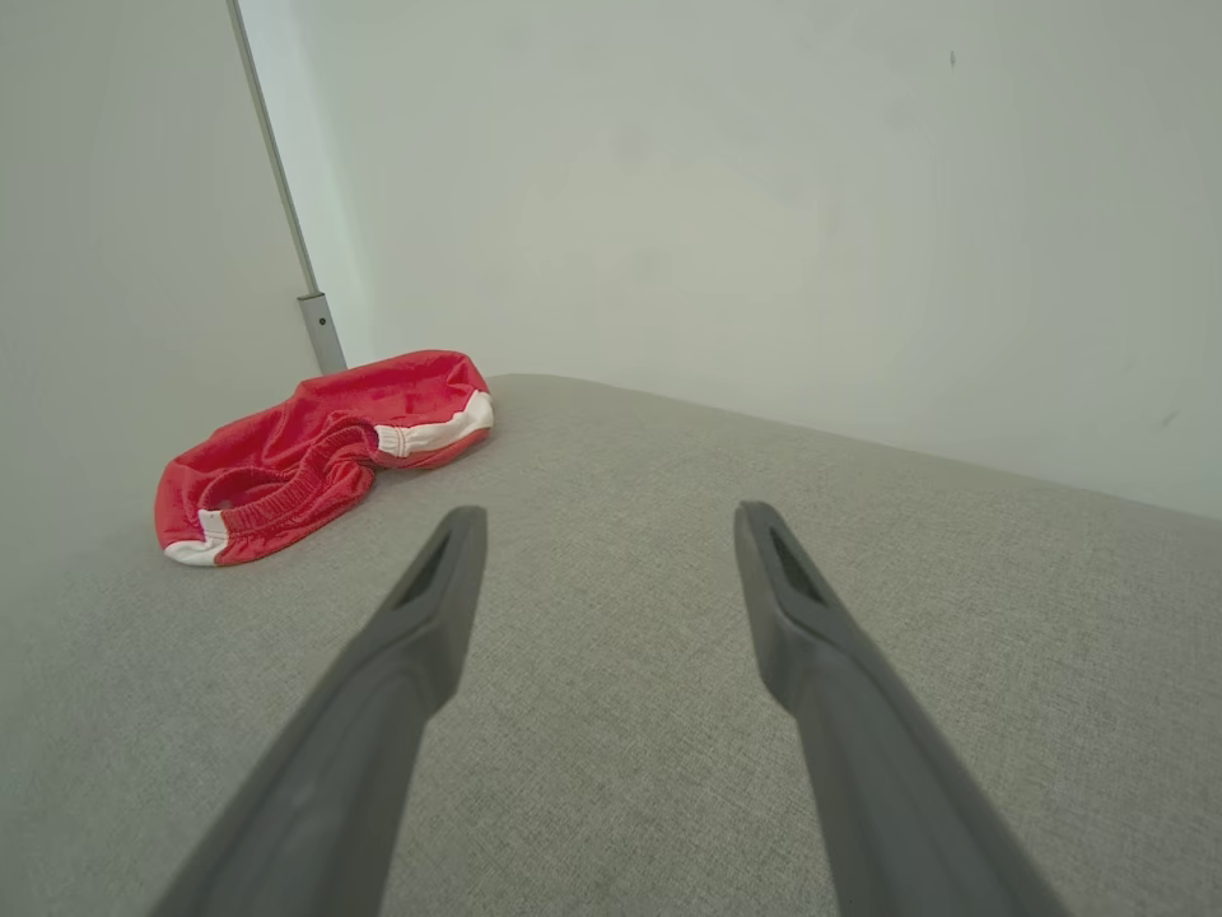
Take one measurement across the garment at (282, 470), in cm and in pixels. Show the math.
Real size ≈ 25.3 cm
Opposite edges: (157, 536), (477, 369)
Size in pixels = √((477 − 157)² + (536 − 369)²) = 361 px
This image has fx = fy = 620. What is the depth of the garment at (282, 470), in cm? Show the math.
Distance = focal length × real size / size in pixels = 620 × 25.3 / 361 = 43.5 cm
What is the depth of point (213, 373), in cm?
99.4
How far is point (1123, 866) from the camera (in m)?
0.168
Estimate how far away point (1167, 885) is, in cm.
16.2
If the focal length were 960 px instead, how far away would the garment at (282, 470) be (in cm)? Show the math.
Distance = focal length × real size / size in pixels = 960 × 25.3 / 361 = 67.3 cm
